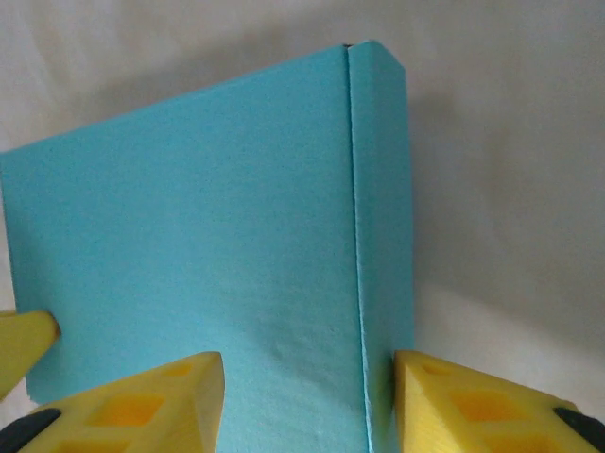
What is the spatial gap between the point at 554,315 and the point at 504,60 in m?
0.071

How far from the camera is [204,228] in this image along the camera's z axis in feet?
0.360

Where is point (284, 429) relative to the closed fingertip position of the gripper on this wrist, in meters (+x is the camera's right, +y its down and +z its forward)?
(-0.006, 0.019, 0.008)

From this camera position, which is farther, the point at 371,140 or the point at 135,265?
the point at 135,265

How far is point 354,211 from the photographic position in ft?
0.273

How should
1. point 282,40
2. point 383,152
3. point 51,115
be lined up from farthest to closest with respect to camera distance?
point 51,115 > point 282,40 > point 383,152

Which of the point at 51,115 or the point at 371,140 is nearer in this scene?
the point at 371,140

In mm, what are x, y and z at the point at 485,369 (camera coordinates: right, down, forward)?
(56, 42, 112)

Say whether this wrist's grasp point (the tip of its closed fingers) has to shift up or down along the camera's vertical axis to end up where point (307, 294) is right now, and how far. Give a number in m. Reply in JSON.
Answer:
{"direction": "up", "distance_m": 0.019}

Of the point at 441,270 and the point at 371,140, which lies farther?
the point at 441,270

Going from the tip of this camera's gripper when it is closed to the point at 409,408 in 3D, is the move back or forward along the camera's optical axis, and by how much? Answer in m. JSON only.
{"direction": "back", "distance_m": 0.017}

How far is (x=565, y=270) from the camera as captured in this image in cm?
9.8

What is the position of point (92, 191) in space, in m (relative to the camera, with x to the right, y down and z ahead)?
(-0.080, -0.015, 0.140)

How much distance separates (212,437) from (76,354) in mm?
111

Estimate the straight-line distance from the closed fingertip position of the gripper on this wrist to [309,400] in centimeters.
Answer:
0.9

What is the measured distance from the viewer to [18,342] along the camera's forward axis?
0.514 ft

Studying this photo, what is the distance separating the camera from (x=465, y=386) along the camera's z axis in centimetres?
7.2

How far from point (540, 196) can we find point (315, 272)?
0.065 meters

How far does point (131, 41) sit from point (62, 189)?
3.34 inches

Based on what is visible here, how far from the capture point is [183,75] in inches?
6.53

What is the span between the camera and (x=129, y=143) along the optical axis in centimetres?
12.5

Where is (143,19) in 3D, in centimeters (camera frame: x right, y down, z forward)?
(-7.6, -10.1, 17.6)

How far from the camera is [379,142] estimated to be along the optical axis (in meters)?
0.083

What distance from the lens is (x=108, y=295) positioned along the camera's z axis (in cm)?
14.3

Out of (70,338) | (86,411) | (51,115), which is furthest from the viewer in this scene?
(51,115)

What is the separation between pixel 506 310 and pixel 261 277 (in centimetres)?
7.1

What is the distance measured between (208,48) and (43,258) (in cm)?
12.0
